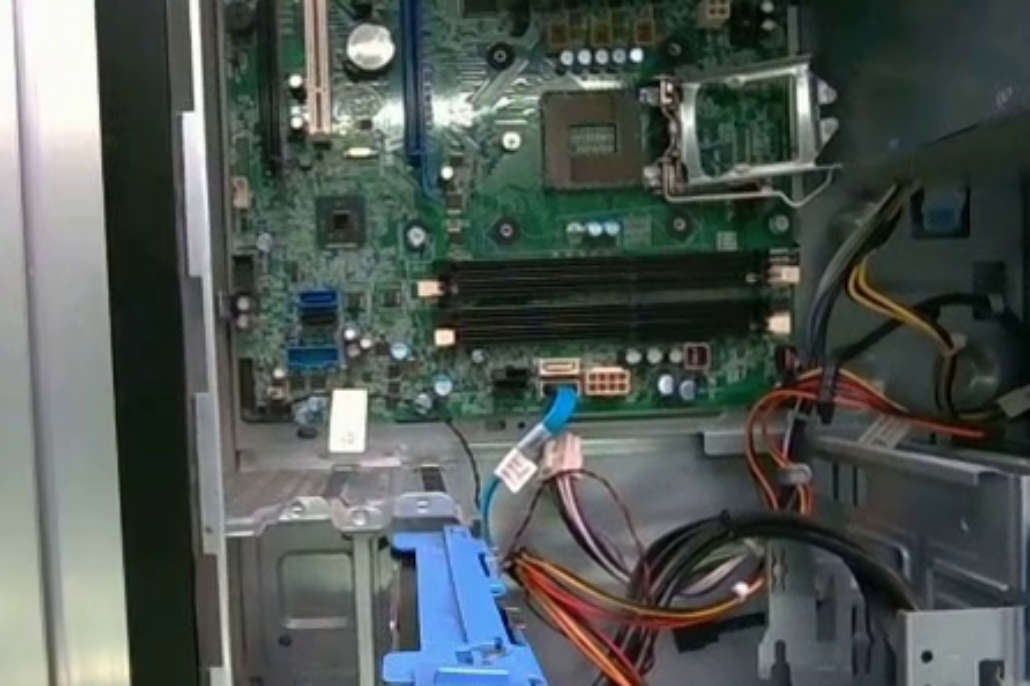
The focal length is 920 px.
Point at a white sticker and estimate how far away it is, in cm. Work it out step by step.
Location: (347, 403)
Edges: (347, 454), (350, 390)
Size in the image = √((350 − 347)² + (454 − 390)²) = 64 px
Physical size ≈ 2.5 cm
Distance = focal length × physical size / size in the image = 920 × 2.5 / 64 = 35.9 cm
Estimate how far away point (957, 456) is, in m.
0.29
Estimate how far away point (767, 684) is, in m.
0.42
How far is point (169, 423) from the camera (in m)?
0.24
